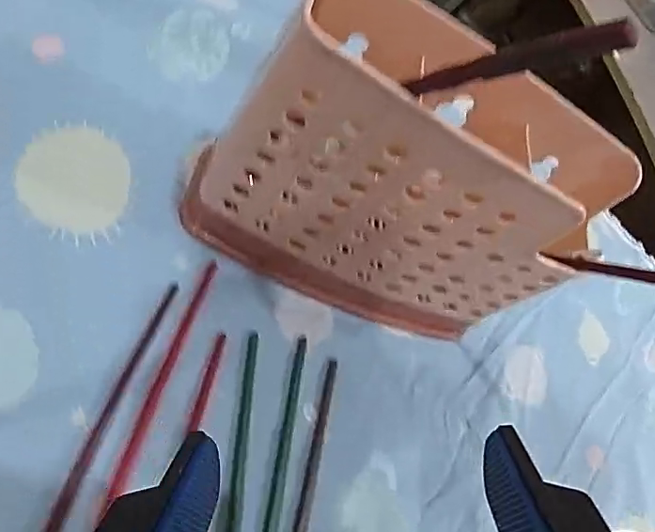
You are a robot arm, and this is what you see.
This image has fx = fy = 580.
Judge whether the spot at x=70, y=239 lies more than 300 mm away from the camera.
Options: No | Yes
No
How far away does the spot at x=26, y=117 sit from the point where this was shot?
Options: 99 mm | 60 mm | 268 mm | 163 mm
268 mm
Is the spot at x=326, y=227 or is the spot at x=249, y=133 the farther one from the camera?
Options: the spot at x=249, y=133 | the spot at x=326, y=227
the spot at x=326, y=227
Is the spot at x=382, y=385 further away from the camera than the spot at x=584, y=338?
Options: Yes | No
No
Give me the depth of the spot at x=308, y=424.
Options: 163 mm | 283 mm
283 mm
